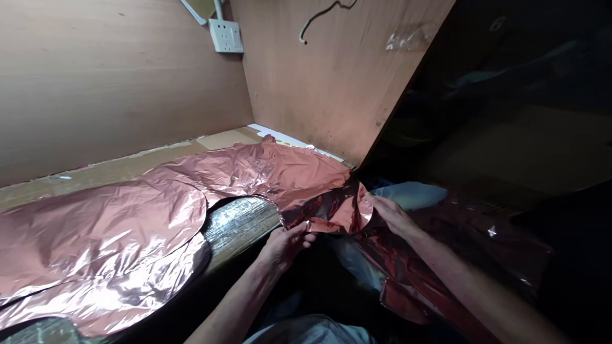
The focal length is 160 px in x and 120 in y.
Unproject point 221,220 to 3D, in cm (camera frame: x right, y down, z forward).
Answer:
(-19.0, 14.6, 35.9)

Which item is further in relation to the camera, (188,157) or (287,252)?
(188,157)

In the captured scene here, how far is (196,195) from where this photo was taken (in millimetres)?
390

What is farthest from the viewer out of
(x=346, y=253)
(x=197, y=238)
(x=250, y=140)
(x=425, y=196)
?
(x=250, y=140)

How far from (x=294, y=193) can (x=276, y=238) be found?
0.511 ft

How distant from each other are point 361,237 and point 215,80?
0.803 meters

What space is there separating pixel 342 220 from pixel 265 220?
174 millimetres

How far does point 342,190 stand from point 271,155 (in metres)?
0.293

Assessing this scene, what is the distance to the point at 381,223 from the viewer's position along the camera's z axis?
1.359ft

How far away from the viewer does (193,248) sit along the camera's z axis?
0.296 metres

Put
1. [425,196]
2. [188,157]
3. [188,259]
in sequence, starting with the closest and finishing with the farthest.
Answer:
[188,259], [425,196], [188,157]

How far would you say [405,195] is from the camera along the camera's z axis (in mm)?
459

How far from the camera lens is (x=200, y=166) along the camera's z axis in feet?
1.612

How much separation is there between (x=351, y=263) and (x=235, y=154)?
1.732 ft

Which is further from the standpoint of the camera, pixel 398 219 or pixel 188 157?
pixel 188 157

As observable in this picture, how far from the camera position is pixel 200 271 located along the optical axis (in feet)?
0.888

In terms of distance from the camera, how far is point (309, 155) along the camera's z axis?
0.574 meters

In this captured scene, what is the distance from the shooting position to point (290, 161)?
0.544 meters

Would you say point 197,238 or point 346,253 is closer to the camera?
point 197,238

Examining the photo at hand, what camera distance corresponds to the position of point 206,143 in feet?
2.017

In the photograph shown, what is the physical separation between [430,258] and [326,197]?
0.781 feet

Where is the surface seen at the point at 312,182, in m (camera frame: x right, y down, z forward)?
(0.019, 0.038, 0.459)

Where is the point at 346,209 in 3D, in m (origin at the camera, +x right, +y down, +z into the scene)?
(0.094, 0.117, 0.379)
